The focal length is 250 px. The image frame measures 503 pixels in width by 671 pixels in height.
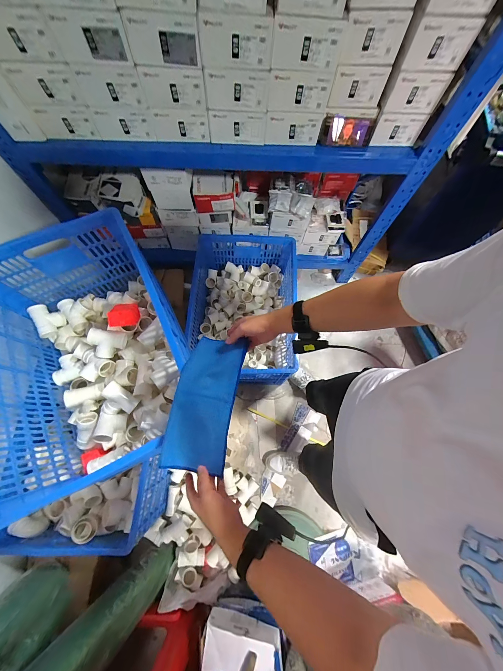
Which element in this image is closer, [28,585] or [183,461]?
[183,461]

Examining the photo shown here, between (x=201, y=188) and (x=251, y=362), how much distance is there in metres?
0.75

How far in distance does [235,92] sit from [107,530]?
4.635 feet

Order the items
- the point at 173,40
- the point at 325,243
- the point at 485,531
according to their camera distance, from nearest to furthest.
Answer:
the point at 485,531
the point at 173,40
the point at 325,243

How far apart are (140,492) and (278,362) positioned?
0.74m

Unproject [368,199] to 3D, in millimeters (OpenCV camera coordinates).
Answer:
(763, -882, 1612)

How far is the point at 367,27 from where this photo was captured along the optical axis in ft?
1.76

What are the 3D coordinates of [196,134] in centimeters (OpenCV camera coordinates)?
(-17.2, -62.5, 77.2)

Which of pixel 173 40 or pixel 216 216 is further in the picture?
pixel 216 216

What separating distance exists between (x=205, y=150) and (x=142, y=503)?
1.25 meters

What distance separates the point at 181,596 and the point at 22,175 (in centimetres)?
160.3

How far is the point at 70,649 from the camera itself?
26.36 inches

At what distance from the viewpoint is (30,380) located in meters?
0.73

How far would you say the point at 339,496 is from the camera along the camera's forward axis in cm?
50.3

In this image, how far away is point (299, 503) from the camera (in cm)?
118.7

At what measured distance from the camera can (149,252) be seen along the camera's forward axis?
131.6cm

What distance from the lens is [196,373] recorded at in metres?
0.56

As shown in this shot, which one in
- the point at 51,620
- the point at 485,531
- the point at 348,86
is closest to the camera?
the point at 485,531

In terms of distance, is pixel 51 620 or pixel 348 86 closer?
pixel 348 86

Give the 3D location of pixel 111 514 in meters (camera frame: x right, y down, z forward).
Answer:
(-0.497, 0.634, 0.879)

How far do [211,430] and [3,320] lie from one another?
2.335ft

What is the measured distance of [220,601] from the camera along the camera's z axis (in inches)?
37.82

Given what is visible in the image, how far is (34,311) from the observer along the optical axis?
82.6 centimetres
